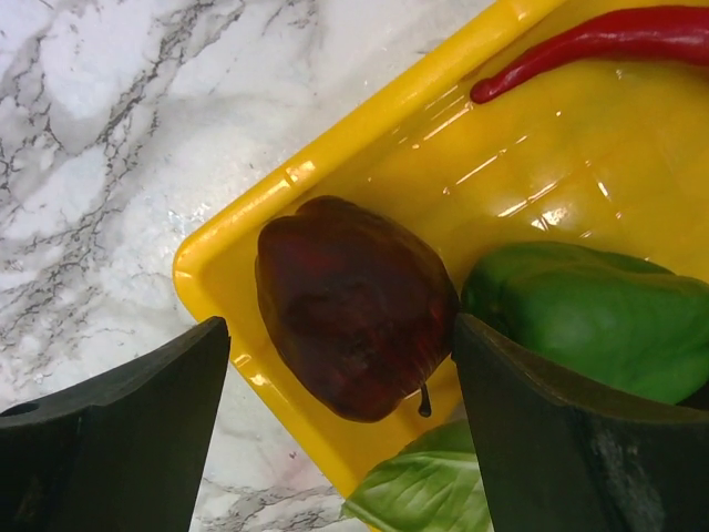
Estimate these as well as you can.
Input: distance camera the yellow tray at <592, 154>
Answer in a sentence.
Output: The camera sees the yellow tray at <592, 154> at a depth of 18.7 cm.
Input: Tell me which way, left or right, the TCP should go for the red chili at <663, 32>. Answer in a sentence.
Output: To bring the tool in line with the red chili at <663, 32>, nudge it right.
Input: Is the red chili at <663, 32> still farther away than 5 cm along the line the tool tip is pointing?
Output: Yes
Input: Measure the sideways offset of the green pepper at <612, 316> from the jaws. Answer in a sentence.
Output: The side offset from the fingertips to the green pepper at <612, 316> works out to 8.6 cm right.
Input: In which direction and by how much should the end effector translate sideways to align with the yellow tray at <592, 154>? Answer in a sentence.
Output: Measured sideways from the fingers, the position of the yellow tray at <592, 154> is 10.8 cm right.
